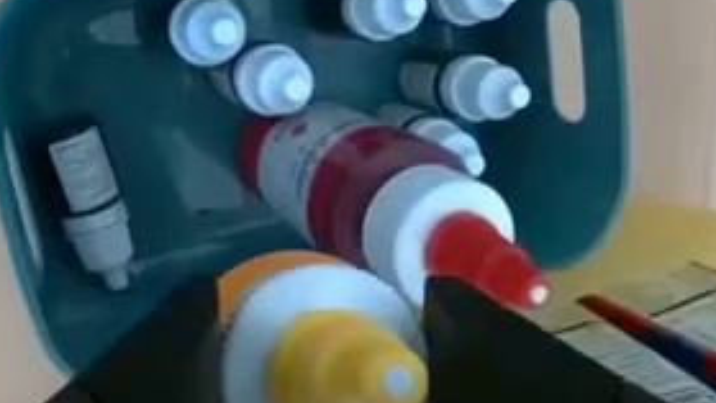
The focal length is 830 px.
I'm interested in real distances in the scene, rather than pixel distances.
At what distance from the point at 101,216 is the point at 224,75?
49 mm

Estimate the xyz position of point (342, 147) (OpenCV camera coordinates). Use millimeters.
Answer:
(-4, -12, 188)

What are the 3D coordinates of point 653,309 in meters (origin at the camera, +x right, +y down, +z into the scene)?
(0.082, 0.030, 0.248)

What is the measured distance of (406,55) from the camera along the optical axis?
25.5 centimetres

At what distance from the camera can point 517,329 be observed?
0.09 m

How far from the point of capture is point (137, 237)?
23.4 centimetres

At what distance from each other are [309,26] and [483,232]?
107 millimetres

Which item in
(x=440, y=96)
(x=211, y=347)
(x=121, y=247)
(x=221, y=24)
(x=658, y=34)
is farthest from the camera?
(x=658, y=34)

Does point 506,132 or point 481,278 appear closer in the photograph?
point 481,278

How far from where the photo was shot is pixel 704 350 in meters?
0.23

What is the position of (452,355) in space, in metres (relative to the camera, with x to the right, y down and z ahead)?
(0.010, 0.016, 0.093)

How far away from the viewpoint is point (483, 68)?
227 mm

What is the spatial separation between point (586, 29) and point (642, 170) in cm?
10.0

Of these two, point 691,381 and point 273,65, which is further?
point 691,381

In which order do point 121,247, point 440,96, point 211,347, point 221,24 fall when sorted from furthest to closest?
point 440,96
point 121,247
point 221,24
point 211,347

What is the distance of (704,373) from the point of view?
22.6cm

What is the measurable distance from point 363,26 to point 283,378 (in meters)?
0.13

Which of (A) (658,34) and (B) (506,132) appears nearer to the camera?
(B) (506,132)

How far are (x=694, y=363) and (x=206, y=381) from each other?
0.585 ft

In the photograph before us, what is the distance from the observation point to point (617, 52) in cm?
22.0

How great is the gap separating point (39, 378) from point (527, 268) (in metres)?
0.16

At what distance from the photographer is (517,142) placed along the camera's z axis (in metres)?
0.24

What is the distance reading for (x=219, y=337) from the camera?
0.294ft
